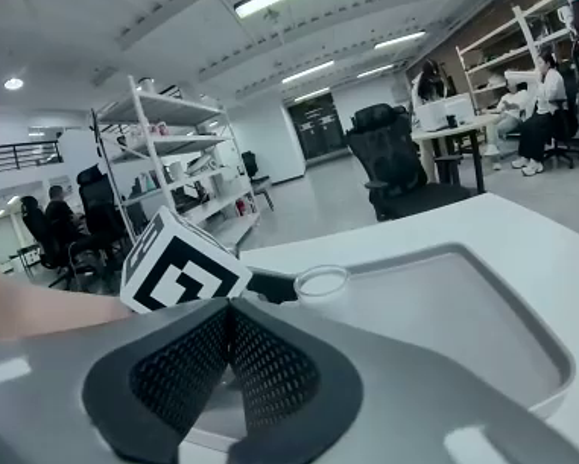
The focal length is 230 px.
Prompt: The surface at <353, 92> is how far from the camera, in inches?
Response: Close to 180.1 in.

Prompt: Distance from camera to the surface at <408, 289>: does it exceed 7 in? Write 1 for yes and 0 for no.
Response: 1

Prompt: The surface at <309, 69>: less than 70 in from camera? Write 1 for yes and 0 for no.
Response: 0

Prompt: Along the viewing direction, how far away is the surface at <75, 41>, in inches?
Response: 42.8 in.

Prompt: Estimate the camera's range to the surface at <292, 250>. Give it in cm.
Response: About 50.8 cm from the camera.

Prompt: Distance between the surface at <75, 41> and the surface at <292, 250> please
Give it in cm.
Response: Around 272.9 cm.

